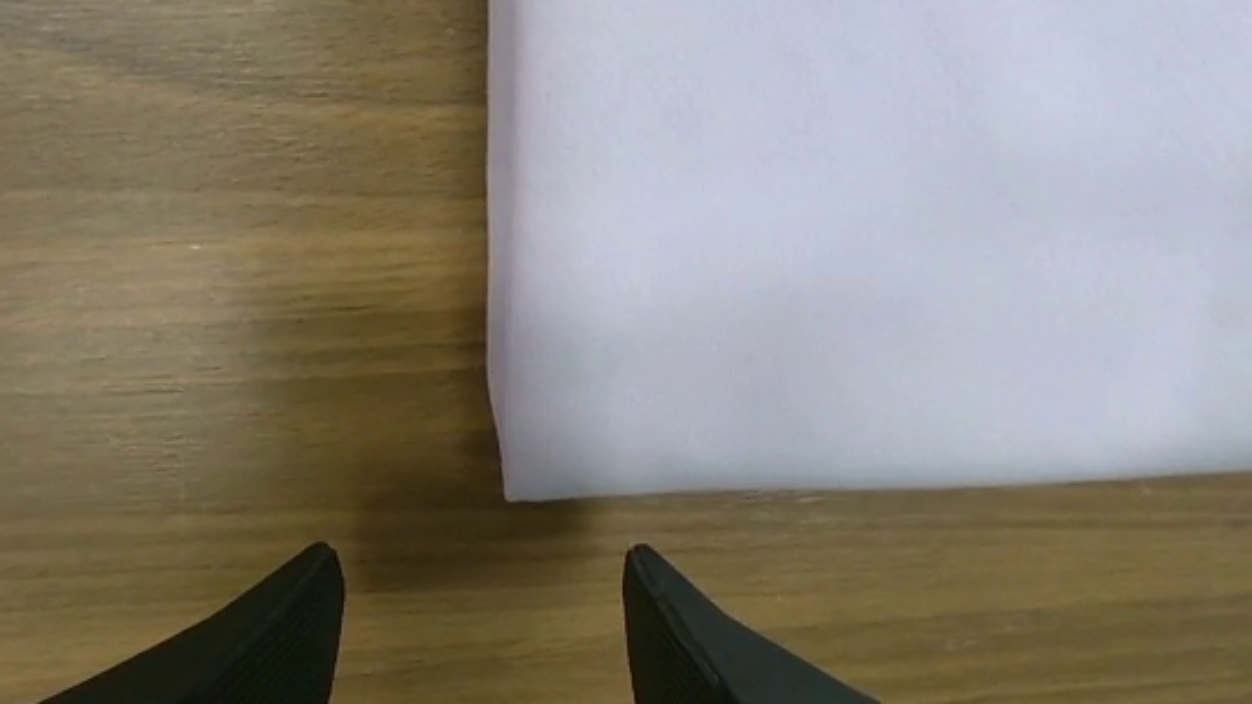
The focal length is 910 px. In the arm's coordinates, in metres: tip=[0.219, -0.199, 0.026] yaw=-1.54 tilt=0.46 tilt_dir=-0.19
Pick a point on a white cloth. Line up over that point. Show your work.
White cloth: at (872, 170)
Spot straight below the gripper: (470, 528)
Error right in the image ≈ 0.061 m
Error up in the image ≈ 0.061 m
Image right, in the arm's axes = (cos(yaw), sin(yaw)) = (cos(-1.54), sin(-1.54)) = (0.031, -1.000)
Image up, in the arm's axes = (-sin(yaw), cos(yaw)) = (1.000, 0.031)
Move = error right · image right + error up · image up = 0.061 · (0.031, -1.000) + 0.061 · (1.000, 0.031) = (0.063, -0.059) m
Goal = tip + move = (0.219, -0.199) + (0.063, -0.059) = (0.282, -0.258) m
Distance to move = √(0.063² + (-0.059)²) = 0.086 m
Lined up before the move (within 0.02 m)? 0.086 ≥ 0.02, so no
